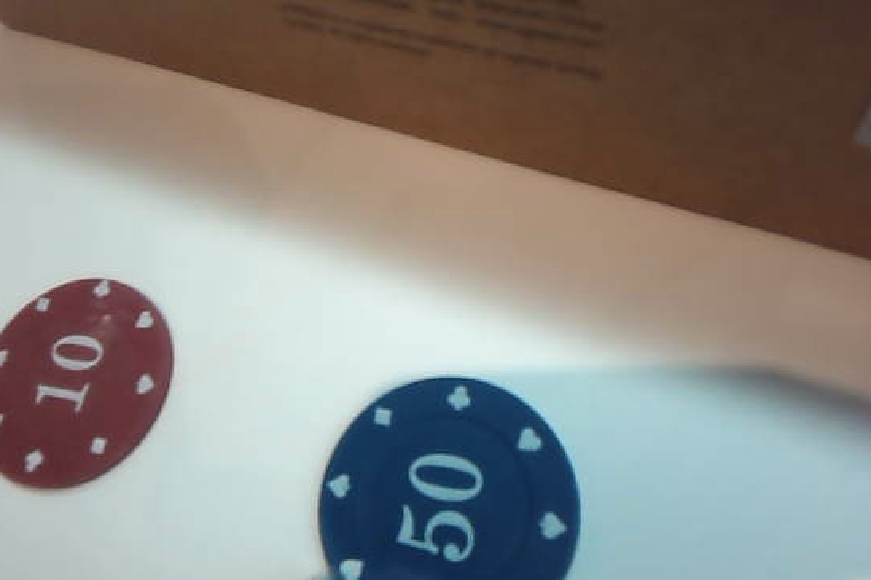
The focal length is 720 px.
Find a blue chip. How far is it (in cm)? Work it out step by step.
Location: (451, 505)
Edge pixels: (320, 513), (578, 513)
Size in the image = 578 - 320 = 258 px
Physical size ≈ 3.9 cm
Distance = focal length · physical size / size in the image = 720 · 3.9 / 258 = 10.9 cm
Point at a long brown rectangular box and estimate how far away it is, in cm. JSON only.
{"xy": [691, 66], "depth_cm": 8.9}
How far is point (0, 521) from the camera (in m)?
0.13
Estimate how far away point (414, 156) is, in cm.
13.3
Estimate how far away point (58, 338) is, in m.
0.14
